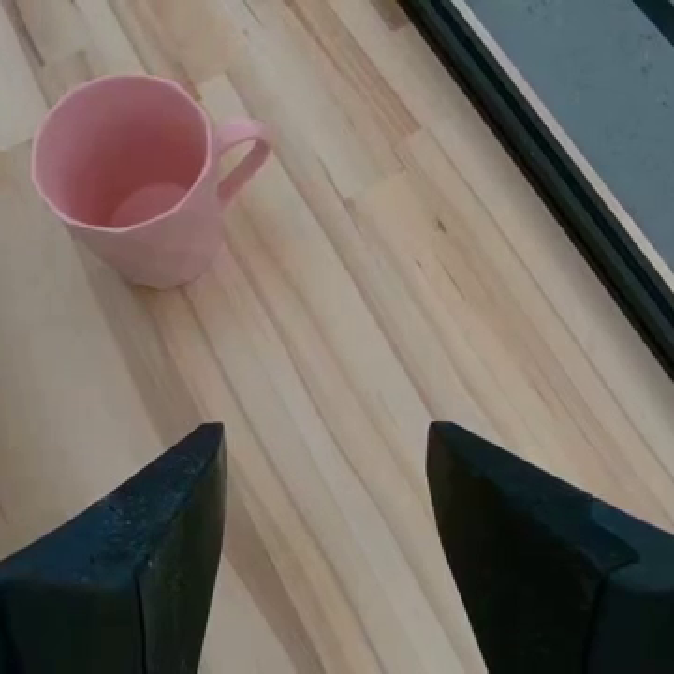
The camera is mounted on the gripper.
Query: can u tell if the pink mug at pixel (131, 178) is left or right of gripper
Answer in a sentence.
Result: The lateral correction needed for the pink mug at pixel (131, 178) is to the left.
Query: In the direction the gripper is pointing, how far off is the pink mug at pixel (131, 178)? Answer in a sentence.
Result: In the pointing direction, the distance still to close between the jaws and the pink mug at pixel (131, 178) is 28.7 centimetres.
